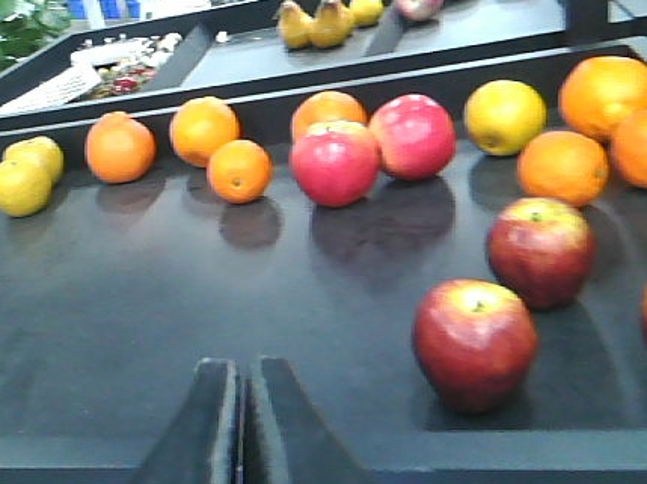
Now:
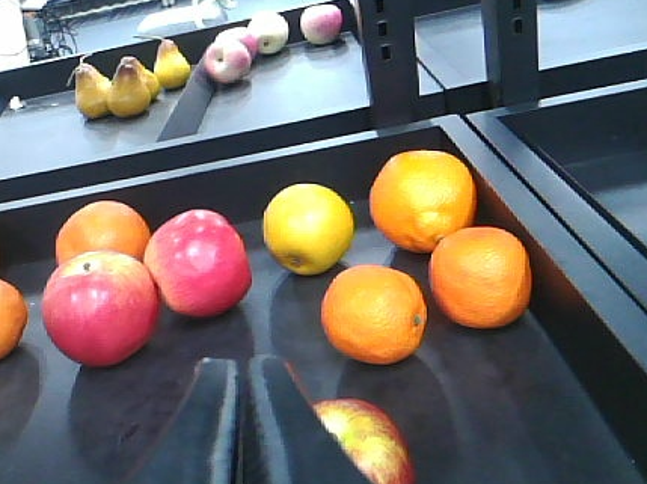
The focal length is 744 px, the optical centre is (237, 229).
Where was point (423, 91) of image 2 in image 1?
[612, 19]
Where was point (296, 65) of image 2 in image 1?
[484, 7]
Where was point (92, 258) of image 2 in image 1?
[330, 124]
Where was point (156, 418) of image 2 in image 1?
[379, 236]
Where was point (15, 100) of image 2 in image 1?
[222, 34]
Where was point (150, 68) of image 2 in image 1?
[347, 6]
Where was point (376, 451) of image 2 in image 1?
[568, 222]
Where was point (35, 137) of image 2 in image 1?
[245, 62]
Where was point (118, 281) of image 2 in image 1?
[353, 139]
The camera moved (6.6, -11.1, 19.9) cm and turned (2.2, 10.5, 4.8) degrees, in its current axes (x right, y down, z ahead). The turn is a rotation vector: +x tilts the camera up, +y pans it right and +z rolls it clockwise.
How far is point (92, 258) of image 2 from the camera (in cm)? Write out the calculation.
Same point in image 1: (330, 124)
Lens distortion: small
Without the rotation = (330, 124) rotated by (-2.2, -10.5, -4.8) degrees = (185, 152)
Disparity in y = 152 - 258 = -106 px
Pixels from centre = 152 - 229 = -77 px
Depth = (focal length * move down - pixels from centre * move ahead) / disparity = (744 * (-11.1) - (-77) * 19.9) / (-106) = (-8258.4 - (-1532.3)) / (-106) = -6726.1 / (-106) = 63.5 cm
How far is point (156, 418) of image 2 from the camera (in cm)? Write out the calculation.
Same point in image 1: (379, 236)
Lens distortion: small
Without the rotation = (379, 236) rotated by (-2.2, -10.5, -4.8) degrees = (242, 258)
Disparity in y = 258 - 418 = -160 px
Pixels from centre = 258 - 229 = 29 px
Depth = (focal length * move down - pixels from centre * move ahead) / disparity = (744 * (-11.1) - 29 * 19.9) / (-160) = (-8258.4 - 577.1) / (-160) = -8835.5 / (-160) = 55.2 cm
